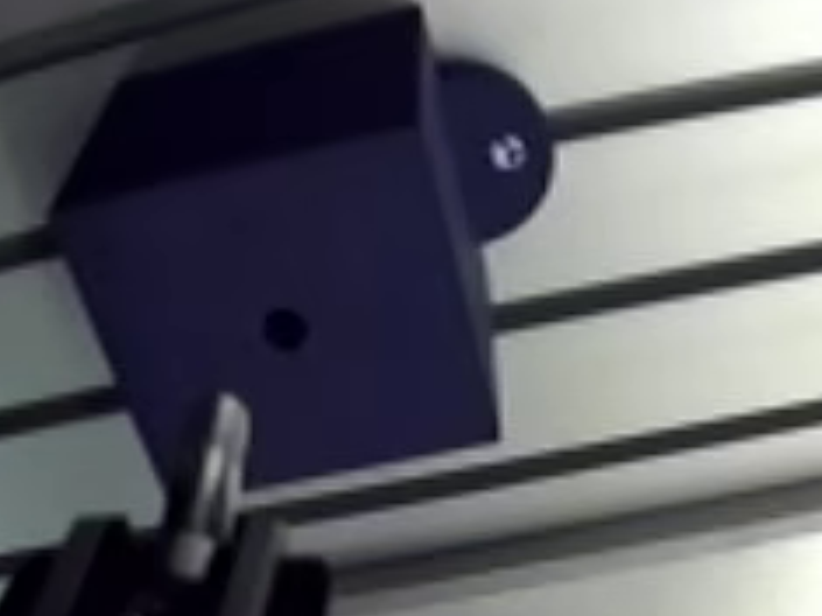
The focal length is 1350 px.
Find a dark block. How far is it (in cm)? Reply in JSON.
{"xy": [274, 257], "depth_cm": 25.6}
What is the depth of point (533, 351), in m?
0.352
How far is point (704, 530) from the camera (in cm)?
38.1
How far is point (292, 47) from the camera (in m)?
0.292
